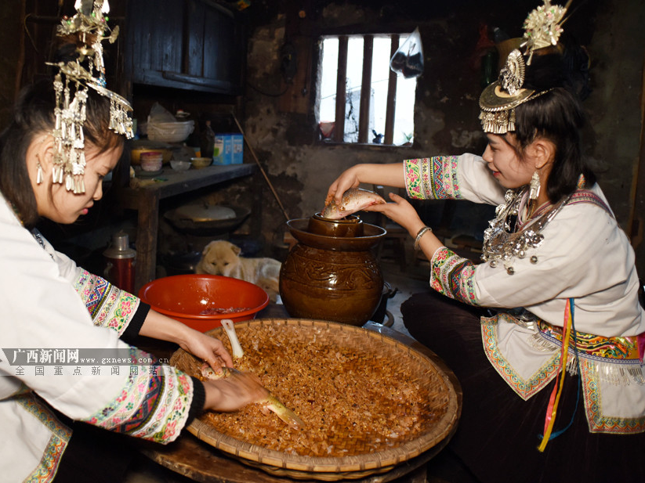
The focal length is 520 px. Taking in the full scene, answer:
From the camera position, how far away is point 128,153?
3.57 metres

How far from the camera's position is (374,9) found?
5.16m

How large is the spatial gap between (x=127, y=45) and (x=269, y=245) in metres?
2.93

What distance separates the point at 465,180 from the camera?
2.31m

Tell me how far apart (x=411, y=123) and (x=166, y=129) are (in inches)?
120

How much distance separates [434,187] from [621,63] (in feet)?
11.1

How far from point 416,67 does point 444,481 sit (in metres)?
4.08

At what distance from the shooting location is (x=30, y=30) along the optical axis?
3.33m

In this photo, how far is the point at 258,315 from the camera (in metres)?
2.16

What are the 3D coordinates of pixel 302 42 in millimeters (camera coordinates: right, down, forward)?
(-204, -2070, 5452)

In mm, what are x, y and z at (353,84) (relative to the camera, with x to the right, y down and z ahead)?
(371, -1859, 6221)

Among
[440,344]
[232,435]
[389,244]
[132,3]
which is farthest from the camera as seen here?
[389,244]

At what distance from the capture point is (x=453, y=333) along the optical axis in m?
2.10

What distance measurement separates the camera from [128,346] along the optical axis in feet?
3.58

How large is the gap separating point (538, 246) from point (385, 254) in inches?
160

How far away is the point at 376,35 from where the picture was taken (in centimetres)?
539

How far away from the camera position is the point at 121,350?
1071mm

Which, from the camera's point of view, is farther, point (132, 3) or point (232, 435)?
point (132, 3)

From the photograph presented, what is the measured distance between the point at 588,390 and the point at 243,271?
283 centimetres

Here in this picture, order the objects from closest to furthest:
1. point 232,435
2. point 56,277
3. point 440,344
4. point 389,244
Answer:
point 56,277 < point 232,435 < point 440,344 < point 389,244

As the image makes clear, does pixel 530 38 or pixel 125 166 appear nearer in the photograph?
pixel 530 38

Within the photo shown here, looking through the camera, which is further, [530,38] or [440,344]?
[440,344]

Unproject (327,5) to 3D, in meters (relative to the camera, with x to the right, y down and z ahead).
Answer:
(0.05, -2.39, 5.30)
